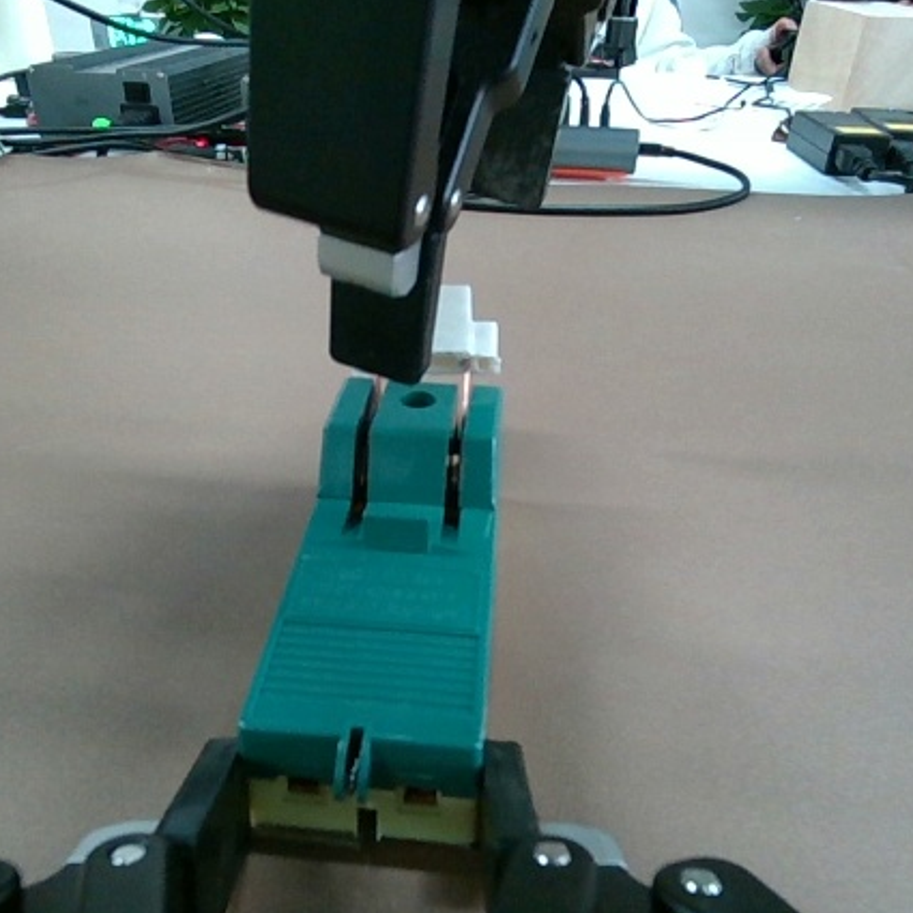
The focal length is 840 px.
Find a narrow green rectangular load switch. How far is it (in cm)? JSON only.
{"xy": [364, 718], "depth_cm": 14.6}
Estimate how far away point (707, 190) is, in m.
0.56
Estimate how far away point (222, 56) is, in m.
0.72
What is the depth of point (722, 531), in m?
0.24
